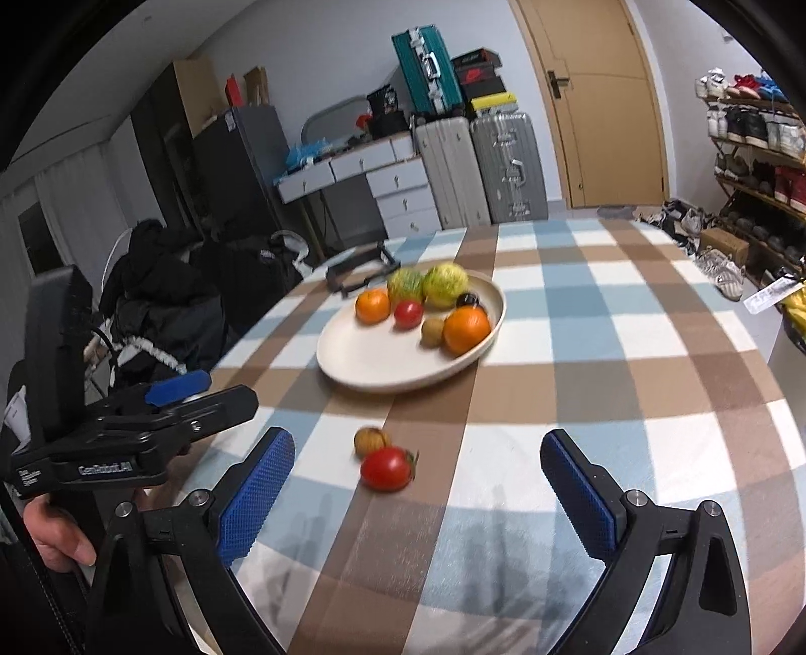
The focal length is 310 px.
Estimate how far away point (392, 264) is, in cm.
49.0
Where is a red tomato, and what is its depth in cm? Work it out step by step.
Pixel: (387, 469)
Endpoints: (361, 463), (414, 474)
Span in pixels = √((414 − 361)² + (474 − 463)²) = 54 px
True span ≈ 3.3 cm
Distance from the camera = focal length × true span / span in pixels = 310 × 3.3 / 54 = 18.9 cm
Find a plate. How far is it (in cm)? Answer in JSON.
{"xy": [379, 357], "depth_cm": 30.4}
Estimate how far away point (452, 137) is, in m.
1.392
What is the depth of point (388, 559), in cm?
14.9
